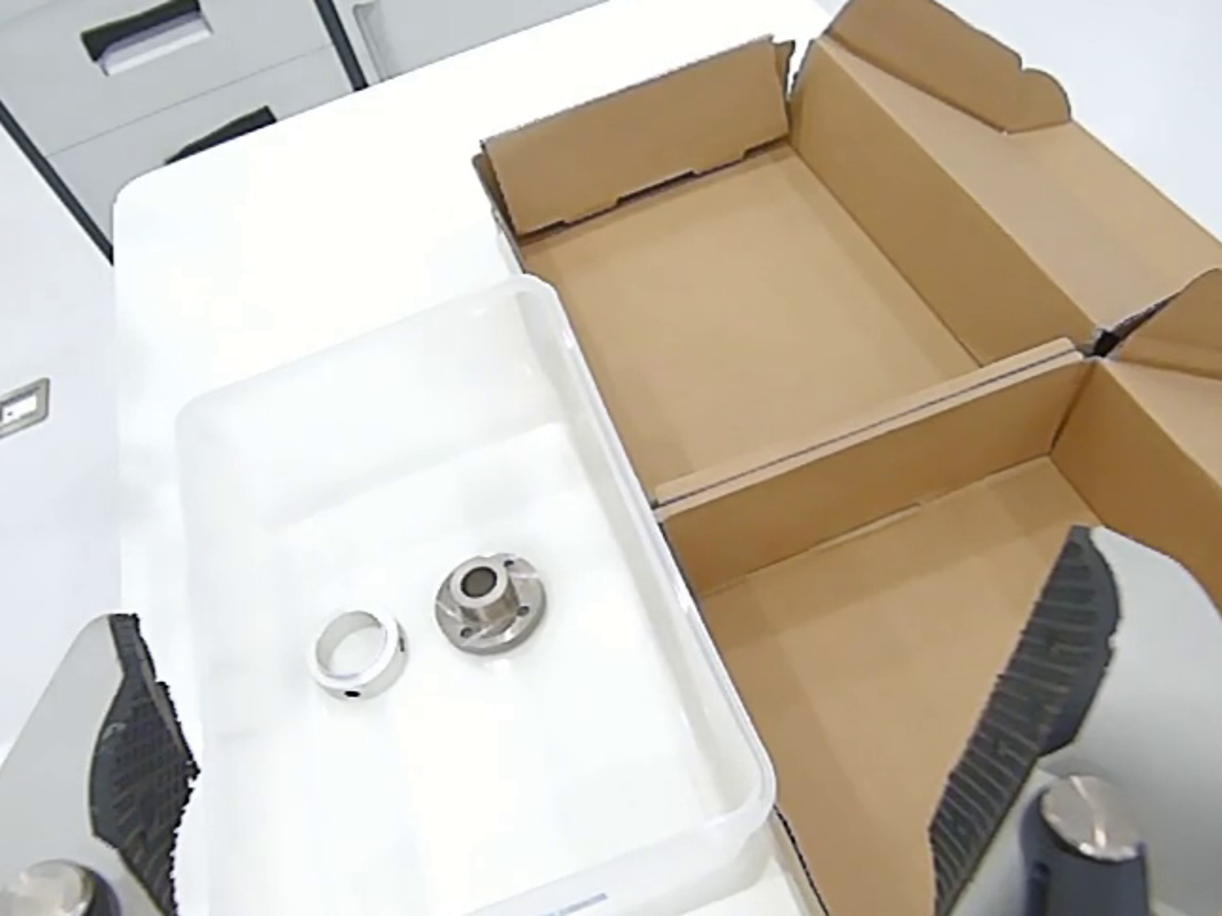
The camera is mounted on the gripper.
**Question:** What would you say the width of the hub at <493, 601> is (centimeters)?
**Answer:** roughly 5.6cm

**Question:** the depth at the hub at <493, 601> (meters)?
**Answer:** roughly 0.438m

